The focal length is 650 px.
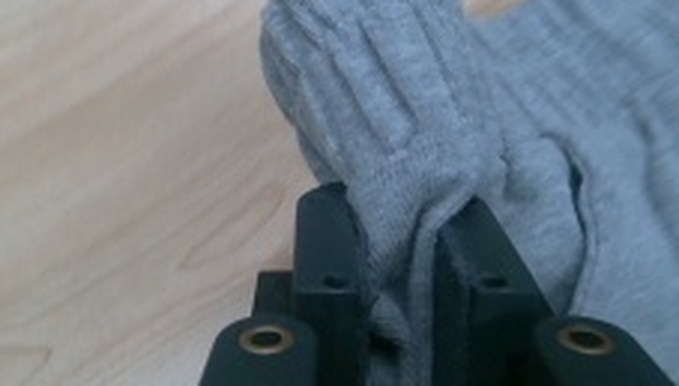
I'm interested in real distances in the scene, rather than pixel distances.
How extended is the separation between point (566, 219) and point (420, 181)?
6.2 cm

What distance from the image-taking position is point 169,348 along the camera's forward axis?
16.1cm

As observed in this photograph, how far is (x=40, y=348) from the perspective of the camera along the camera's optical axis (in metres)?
0.16

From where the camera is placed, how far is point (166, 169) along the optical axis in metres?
0.18

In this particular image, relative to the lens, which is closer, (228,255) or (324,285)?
(324,285)

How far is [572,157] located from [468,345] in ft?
0.37

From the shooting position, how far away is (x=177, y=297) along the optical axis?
0.17 meters

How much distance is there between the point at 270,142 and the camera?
0.19 meters

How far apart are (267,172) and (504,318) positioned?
0.12m

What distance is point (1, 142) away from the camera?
18.7 cm

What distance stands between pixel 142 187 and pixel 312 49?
74mm

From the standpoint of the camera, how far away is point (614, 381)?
0.212 ft

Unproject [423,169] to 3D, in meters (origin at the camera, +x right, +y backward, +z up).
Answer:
(0.015, -0.116, 0.004)

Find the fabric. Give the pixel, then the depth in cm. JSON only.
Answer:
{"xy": [387, 94], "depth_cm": 12.8}

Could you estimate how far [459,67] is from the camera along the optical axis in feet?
0.45

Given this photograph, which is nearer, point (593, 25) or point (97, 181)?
point (97, 181)

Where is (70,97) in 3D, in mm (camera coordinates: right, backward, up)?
(-82, -196, 29)

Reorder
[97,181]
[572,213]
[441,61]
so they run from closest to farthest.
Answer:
[441,61] < [572,213] < [97,181]
